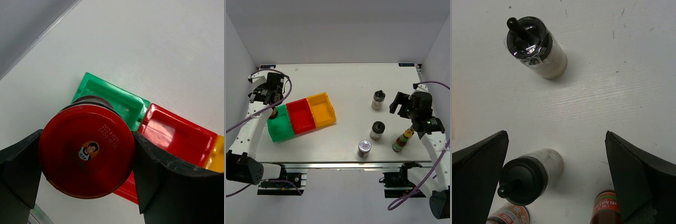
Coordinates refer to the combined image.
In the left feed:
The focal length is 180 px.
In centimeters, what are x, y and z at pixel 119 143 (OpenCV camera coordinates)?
(0.5, 1.9, 11.2)

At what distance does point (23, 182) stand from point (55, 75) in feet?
1.034

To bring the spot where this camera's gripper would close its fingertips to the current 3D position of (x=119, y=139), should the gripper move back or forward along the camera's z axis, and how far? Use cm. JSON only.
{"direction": "back", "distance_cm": 3.7}

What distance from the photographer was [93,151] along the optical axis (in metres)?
0.111

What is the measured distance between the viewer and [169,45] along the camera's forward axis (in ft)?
1.286

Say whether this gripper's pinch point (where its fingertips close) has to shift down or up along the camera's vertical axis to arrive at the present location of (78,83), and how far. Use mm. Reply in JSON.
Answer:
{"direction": "up", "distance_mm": 80}

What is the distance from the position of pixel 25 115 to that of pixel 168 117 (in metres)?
0.285

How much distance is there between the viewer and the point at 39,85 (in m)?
0.381

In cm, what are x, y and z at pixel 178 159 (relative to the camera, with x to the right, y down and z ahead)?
(3.2, 2.3, 9.1)

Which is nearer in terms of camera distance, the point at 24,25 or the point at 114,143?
the point at 114,143

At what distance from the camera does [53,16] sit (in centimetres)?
39.3

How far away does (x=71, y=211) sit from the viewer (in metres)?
0.372

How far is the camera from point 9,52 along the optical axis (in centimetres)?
38.6

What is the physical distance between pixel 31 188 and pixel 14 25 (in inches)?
14.10

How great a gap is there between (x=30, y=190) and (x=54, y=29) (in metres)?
0.368

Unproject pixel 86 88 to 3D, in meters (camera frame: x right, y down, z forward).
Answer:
(-0.045, -0.039, 0.312)

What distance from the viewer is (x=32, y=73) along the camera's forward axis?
1.250 feet

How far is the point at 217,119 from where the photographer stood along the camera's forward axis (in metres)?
0.390

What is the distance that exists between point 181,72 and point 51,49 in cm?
27.9

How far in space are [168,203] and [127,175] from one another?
0.042 metres

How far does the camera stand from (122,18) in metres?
0.391

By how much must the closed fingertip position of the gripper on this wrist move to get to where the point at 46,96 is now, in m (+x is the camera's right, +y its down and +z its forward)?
(-0.119, -0.052, 0.232)

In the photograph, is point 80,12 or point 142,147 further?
point 80,12

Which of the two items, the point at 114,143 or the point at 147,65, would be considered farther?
the point at 147,65

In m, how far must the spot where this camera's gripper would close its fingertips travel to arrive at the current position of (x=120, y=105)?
0.237
